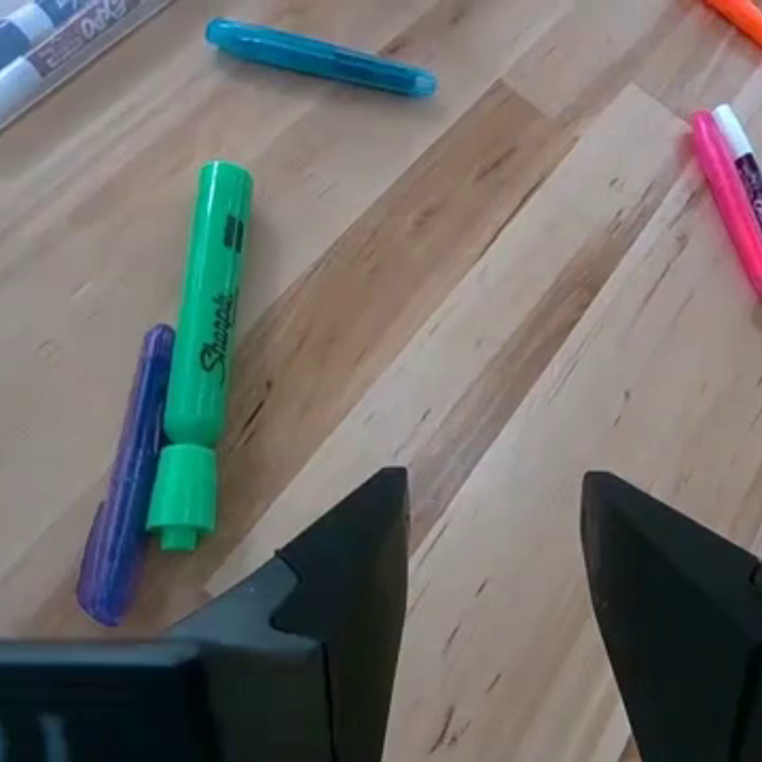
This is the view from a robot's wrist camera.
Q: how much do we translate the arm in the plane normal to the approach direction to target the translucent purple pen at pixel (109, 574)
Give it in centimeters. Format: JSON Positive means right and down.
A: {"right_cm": -10.2, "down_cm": 5.5}
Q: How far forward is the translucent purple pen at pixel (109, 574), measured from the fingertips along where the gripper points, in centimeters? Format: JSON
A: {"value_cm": 6.0}
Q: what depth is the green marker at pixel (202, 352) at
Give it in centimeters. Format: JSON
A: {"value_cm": 20.5}
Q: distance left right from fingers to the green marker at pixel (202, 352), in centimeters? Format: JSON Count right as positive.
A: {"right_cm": -8.3}
